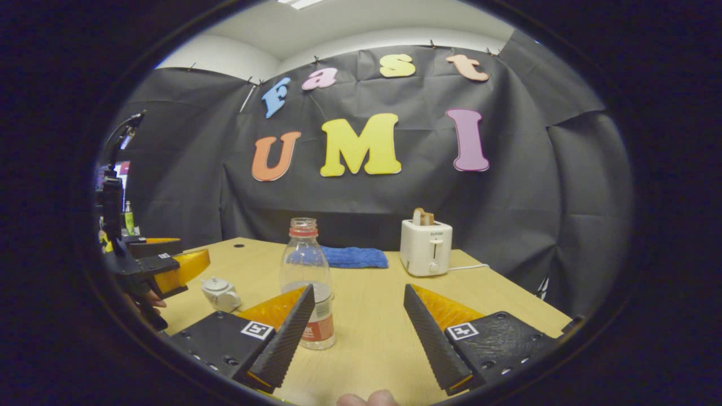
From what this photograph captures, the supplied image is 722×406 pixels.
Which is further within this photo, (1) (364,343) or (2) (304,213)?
(2) (304,213)

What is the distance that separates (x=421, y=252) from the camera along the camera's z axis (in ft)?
1.489

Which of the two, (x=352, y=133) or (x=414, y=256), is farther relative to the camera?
(x=352, y=133)

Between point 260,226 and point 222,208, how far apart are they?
1.313ft

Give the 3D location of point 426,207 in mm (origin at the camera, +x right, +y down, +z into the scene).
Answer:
(255, -54, 645)

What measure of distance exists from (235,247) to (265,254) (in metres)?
0.216

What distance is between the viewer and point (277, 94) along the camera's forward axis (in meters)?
0.950

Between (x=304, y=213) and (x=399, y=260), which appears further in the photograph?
(x=304, y=213)

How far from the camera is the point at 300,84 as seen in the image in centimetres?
86.1

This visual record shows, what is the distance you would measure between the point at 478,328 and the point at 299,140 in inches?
39.30

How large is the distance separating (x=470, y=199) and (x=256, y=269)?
760 millimetres

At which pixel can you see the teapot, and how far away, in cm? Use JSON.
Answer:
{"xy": [220, 293], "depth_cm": 21.6}

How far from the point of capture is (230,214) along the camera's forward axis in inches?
39.53

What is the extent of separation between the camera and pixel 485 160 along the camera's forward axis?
1.704 feet

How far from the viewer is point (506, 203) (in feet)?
1.711

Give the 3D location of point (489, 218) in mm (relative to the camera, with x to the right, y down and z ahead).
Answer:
(492, -9, 561)

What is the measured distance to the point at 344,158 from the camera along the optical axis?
29.33 inches

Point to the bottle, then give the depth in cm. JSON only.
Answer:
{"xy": [306, 265], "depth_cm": 16.9}

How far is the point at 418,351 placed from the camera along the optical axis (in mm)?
183
